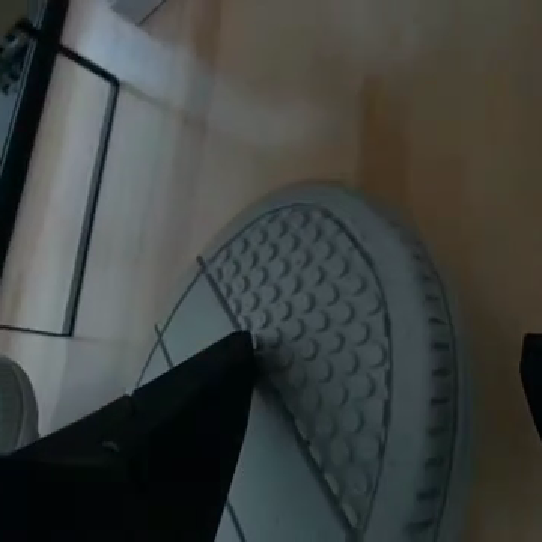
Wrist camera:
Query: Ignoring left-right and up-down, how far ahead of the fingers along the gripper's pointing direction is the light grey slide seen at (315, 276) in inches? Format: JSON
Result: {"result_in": 0.2}
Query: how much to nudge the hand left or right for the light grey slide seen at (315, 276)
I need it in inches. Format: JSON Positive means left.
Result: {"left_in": 0.6}
